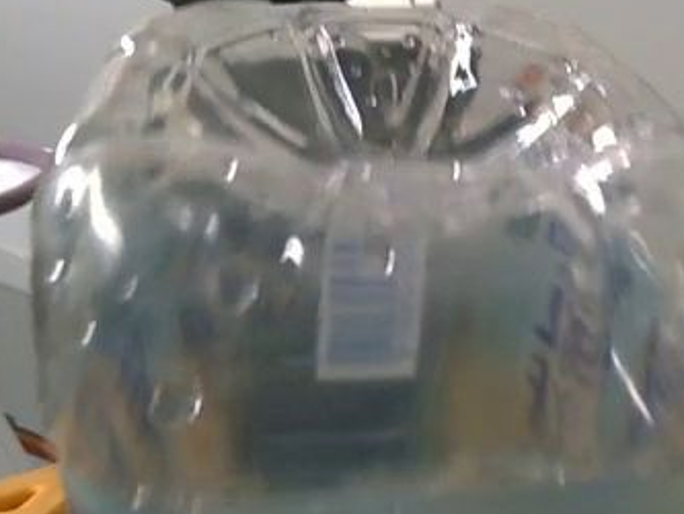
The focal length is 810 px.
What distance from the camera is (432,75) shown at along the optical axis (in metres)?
0.08

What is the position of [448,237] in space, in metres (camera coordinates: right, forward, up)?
(0.010, 0.071, 0.002)

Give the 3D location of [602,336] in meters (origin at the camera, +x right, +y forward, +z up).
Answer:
(0.023, 0.070, -0.007)

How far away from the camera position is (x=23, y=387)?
0.82 metres

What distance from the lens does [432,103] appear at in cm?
8.1

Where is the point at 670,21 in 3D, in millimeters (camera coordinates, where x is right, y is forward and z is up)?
(300, 703, 215)

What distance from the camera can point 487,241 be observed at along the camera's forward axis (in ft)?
0.23

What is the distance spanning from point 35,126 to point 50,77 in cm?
4.7

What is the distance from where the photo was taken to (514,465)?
7.3cm

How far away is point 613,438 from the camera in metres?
0.07

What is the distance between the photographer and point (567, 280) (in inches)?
2.72

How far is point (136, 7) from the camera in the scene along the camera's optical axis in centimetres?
68.0

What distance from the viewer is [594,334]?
7.0 centimetres
